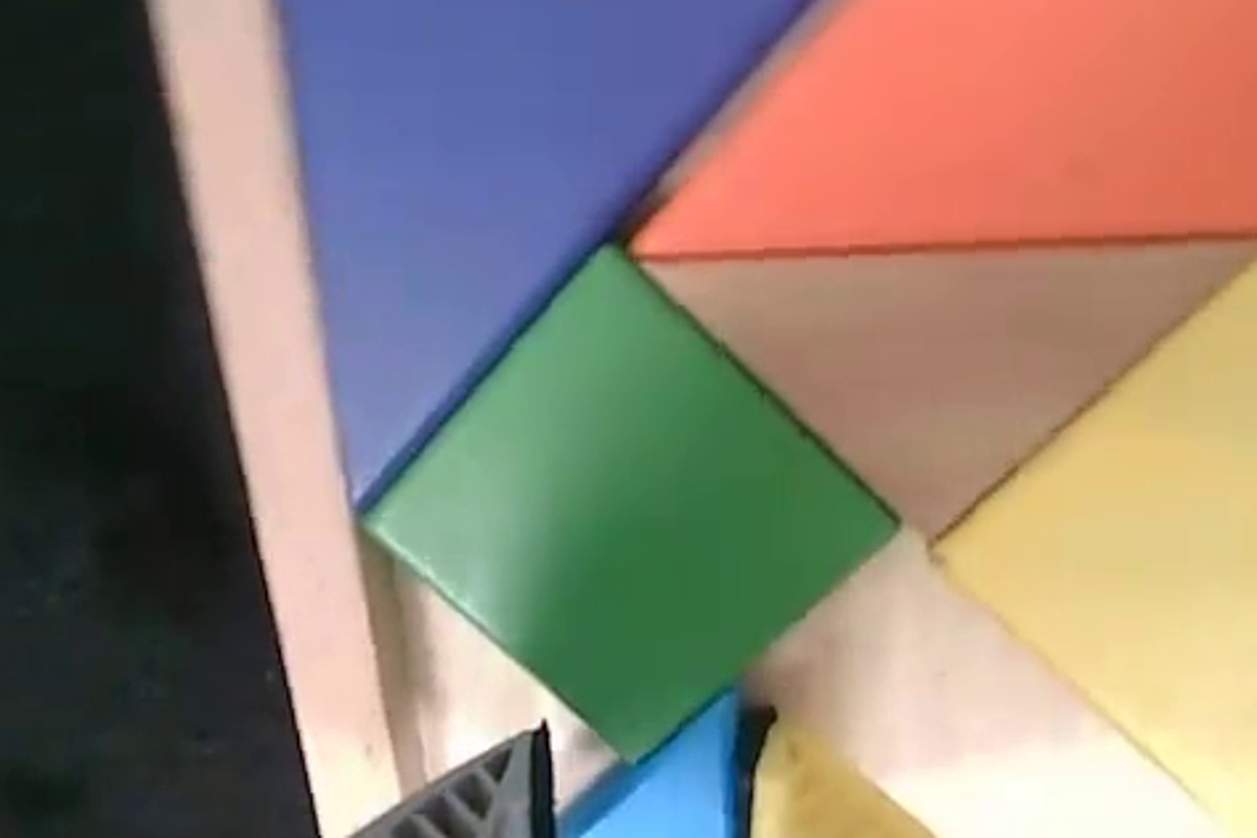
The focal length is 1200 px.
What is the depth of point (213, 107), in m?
0.10
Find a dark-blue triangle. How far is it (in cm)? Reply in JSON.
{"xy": [507, 125], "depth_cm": 10.3}
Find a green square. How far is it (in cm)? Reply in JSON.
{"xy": [632, 510], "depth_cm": 11.3}
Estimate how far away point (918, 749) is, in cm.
12.5
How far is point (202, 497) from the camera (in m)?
0.12
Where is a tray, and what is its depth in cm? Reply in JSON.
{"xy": [226, 232], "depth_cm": 10.6}
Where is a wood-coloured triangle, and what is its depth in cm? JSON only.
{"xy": [956, 364], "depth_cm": 10.6}
